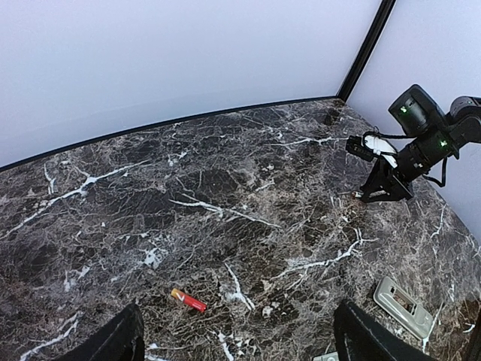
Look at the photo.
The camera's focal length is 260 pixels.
Give the along-axis distance from the fingertip plane to the red battery. (Unit: cm) Round it.
14 centimeters
